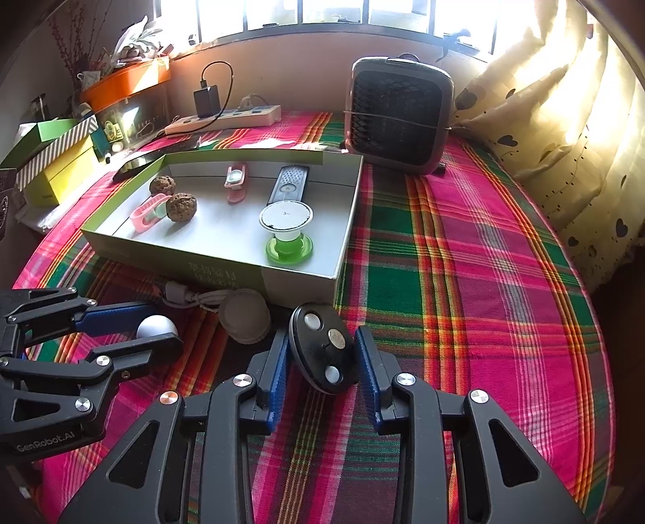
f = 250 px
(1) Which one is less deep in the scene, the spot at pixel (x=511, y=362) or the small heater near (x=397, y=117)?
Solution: Looks like the spot at pixel (x=511, y=362).
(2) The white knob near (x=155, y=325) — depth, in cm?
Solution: 10.9 cm, roughly.
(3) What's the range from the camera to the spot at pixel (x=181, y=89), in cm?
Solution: Roughly 46.1 cm.
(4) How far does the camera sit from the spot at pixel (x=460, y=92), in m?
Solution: It's 0.346 m away.
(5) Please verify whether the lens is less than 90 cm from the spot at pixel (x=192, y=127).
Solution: yes
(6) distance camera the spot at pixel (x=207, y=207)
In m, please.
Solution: Its depth is about 0.212 m.
